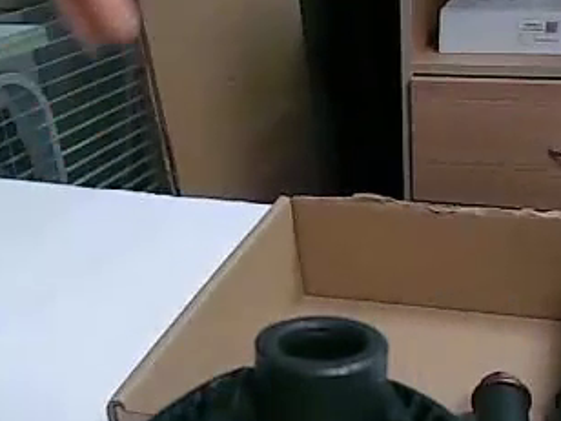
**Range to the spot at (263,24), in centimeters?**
110.8

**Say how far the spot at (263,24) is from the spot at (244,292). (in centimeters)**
84.7

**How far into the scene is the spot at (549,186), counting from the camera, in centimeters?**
94.2

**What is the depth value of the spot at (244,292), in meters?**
0.307

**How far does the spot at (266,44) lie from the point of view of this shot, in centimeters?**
112.1

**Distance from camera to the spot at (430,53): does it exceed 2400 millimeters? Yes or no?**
No.

